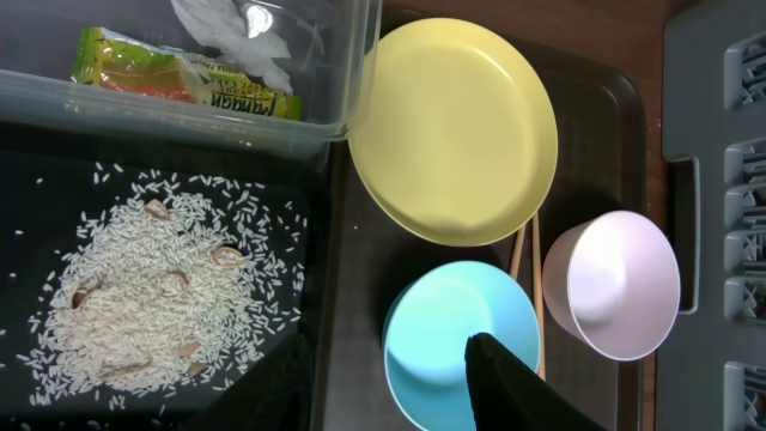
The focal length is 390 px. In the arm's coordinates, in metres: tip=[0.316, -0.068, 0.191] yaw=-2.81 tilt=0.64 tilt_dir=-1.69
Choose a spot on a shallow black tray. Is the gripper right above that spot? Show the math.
Shallow black tray: at (387, 258)
Where the gripper would land: (298, 291)
Error right in the picture ≈ 0.067 m
Error up in the picture ≈ 0.025 m
Picture right, in the arm's axes = (cos(yaw), sin(yaw)) = (cos(-2.81), sin(-2.81)) = (-0.946, -0.326)
Picture up, in the arm's axes = (-sin(yaw), cos(yaw)) = (0.326, -0.946)
Move = error right × picture right + error up × picture up = 0.067 × (-0.946, -0.326) + 0.025 × (0.326, -0.946) = (-0.055, -0.045) m
Goal = tip + move = (0.316, -0.068) + (-0.055, -0.045) = (0.261, -0.113) m
Distance to move = √((-0.055)² + (-0.045)²) = 0.071 m
Lined up (within 0.02 m)? 0.071 ≥ 0.02, so no
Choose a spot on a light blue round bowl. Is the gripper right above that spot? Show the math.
Light blue round bowl: at (467, 299)
Where the gripper would land: (298, 291)
Error right in the picture ≈ 0.135 m
Error up in the picture ≈ -0.008 m
Picture right, in the arm's axes = (cos(yaw), sin(yaw)) = (cos(-2.81), sin(-2.81)) = (-0.946, -0.326)
Picture up, in the arm's axes = (-sin(yaw), cos(yaw)) = (0.326, -0.946)
Move = error right × picture right + error up × picture up = 0.135 × (-0.946, -0.326) + (-0.008) × (0.326, -0.946) = (-0.130, -0.036) m
Goal = tip + move = (0.316, -0.068) + (-0.130, -0.036) = (0.186, -0.104) m
Distance to move = √((-0.130)² + (-0.036)²) = 0.135 m
Lined up (within 0.02 m)? 0.135 ≥ 0.02, so no
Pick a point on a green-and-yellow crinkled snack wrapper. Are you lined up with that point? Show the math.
Green-and-yellow crinkled snack wrapper: at (123, 65)
Where the gripper would land: (298, 291)
Error right in the picture ≈ -0.114 m
Error up in the picture ≈ 0.141 m
Picture right, in the arm's axes = (cos(yaw), sin(yaw)) = (cos(-2.81), sin(-2.81)) = (-0.946, -0.326)
Picture up, in the arm's axes = (-sin(yaw), cos(yaw)) = (0.326, -0.946)
Move = error right × picture right + error up × picture up = -0.114 × (-0.946, -0.326) + 0.141 × (0.326, -0.946) = (0.154, -0.096) m
Goal = tip + move = (0.316, -0.068) + (0.154, -0.096) = (0.470, -0.164) m
Distance to move = √(0.154² + (-0.096)²) = 0.181 m
Lined up (within 0.02 m)? 0.181 ≥ 0.02, so no
